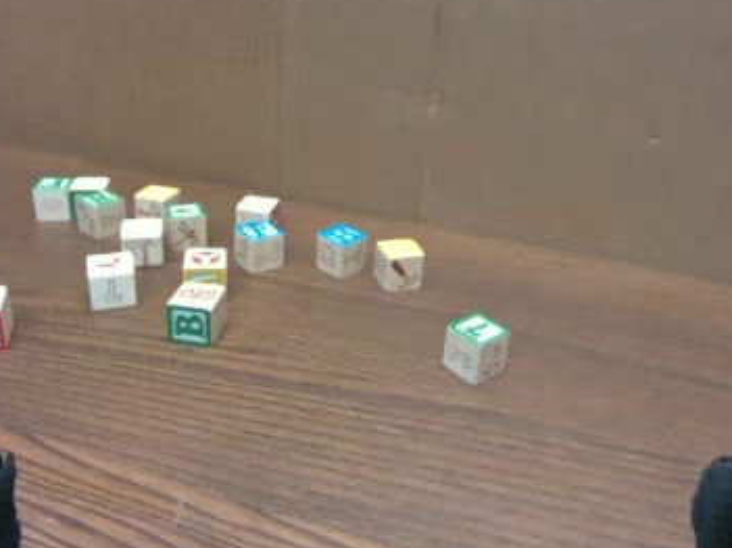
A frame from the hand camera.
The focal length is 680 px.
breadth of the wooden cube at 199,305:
1.5 inches
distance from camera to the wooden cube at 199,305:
17.1 inches
